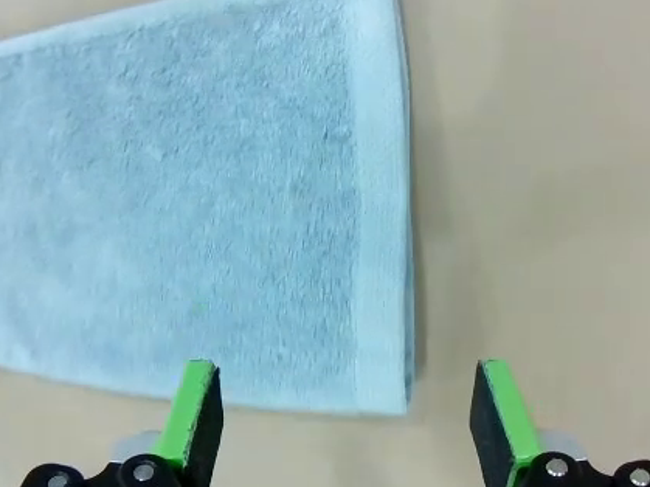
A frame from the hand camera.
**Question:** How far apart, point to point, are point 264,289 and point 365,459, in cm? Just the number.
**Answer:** 8.3

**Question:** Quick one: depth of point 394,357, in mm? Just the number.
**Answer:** 211

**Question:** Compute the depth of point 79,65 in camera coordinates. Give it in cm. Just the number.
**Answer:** 22.6

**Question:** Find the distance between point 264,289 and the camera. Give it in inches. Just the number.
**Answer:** 8.7

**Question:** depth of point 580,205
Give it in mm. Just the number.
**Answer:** 184

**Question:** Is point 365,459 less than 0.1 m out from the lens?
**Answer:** no

